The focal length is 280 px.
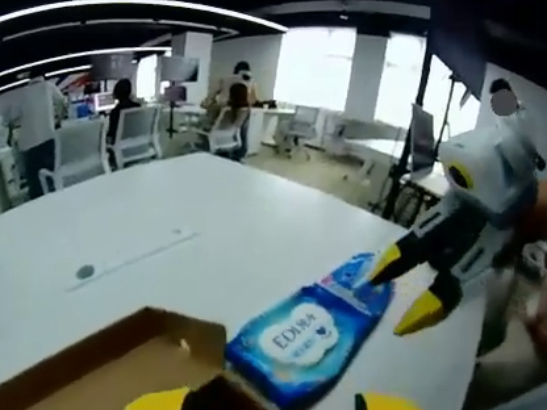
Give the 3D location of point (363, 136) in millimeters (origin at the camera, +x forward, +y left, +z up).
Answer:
(4401, -1473, 1201)

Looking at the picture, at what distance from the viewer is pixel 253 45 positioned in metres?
5.14

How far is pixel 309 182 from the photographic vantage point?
3281mm

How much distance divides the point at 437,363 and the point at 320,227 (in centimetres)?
40.7

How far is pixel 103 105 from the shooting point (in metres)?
2.58

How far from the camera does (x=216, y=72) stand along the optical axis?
576.7cm

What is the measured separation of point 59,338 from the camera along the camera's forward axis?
0.904 feet

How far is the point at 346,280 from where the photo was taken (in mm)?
393

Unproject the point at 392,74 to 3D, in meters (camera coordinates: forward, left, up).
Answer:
(3.913, -1.878, 2.238)

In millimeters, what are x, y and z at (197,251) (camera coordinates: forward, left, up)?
(511, 144, -86)

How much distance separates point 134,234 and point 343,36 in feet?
16.35

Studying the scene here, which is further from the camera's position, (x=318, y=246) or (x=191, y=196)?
(x=191, y=196)

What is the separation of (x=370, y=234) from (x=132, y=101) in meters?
2.41

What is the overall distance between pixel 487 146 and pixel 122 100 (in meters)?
2.68

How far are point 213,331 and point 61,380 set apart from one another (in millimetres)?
209

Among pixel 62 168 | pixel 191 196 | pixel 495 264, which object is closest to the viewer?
pixel 495 264

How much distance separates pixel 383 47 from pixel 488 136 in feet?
15.81

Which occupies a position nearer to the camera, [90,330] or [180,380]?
[180,380]

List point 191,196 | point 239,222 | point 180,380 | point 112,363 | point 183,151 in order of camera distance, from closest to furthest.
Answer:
point 180,380 → point 112,363 → point 239,222 → point 191,196 → point 183,151

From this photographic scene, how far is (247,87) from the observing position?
2.79 metres

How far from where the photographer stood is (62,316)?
1.026 ft

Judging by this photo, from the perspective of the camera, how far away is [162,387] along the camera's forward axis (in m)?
0.19

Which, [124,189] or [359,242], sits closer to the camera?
[359,242]
